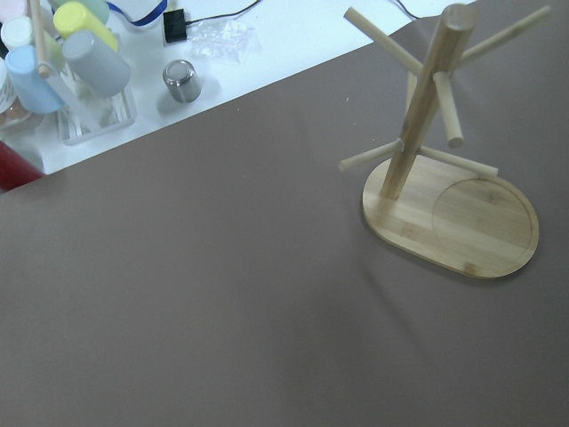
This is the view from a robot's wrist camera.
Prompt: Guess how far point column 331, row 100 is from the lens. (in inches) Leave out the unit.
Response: 23.9

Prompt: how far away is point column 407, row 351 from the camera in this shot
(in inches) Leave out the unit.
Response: 18.6

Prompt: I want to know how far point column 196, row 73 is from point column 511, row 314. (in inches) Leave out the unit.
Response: 23.7

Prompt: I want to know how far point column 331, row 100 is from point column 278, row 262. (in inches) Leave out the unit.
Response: 10.0

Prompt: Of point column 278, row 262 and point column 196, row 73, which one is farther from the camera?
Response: point column 196, row 73

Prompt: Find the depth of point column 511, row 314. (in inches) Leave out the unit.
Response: 18.8

